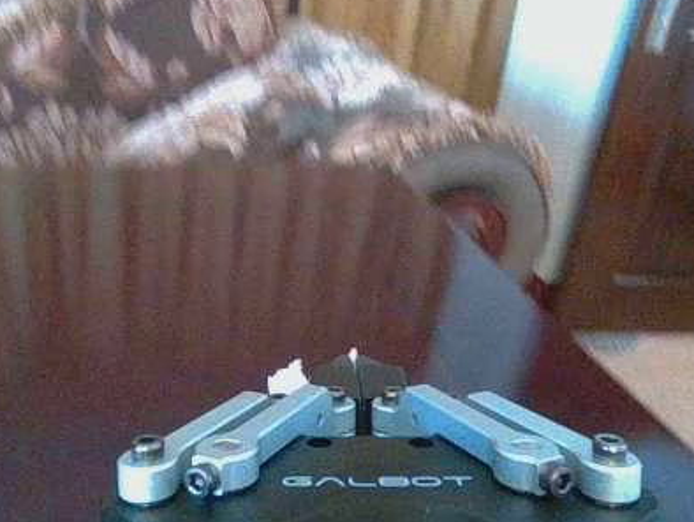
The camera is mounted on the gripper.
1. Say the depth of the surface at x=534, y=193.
About 0.988 metres.
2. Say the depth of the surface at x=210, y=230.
About 0.389 metres.
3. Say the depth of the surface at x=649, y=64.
About 1.569 metres.
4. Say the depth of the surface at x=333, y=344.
About 0.312 metres.
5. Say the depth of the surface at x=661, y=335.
About 1.947 metres.
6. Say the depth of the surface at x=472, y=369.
About 0.315 metres.
